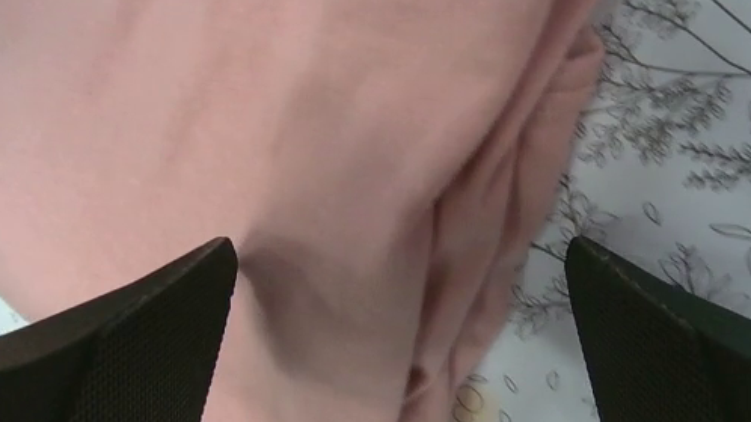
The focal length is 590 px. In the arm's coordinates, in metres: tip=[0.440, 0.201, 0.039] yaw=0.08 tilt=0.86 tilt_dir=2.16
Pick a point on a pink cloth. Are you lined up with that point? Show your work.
Pink cloth: at (290, 32)
Going straight down, the gripper lands at: (400, 251)
Error right in the picture ≈ -0.028 m
Error up in the picture ≈ 0.054 m
Picture right, in the arm's axes = (cos(yaw), sin(yaw)) = (cos(0.08), sin(0.08)) = (0.997, 0.080)
Picture up, in the arm's axes = (-sin(yaw), cos(yaw)) = (-0.080, 0.997)
Move = error right × picture right + error up × picture up = -0.028 × (0.997, 0.080) + 0.054 × (-0.080, 0.997) = (-0.032, 0.052) m
New position = tip + move = (0.440, 0.201) + (-0.032, 0.052) = (0.408, 0.253) m
Length of the move = √((-0.032)² + 0.052²) = 0.061 m
Lined up (within 0.02 m)? 0.061 ≥ 0.02, so no
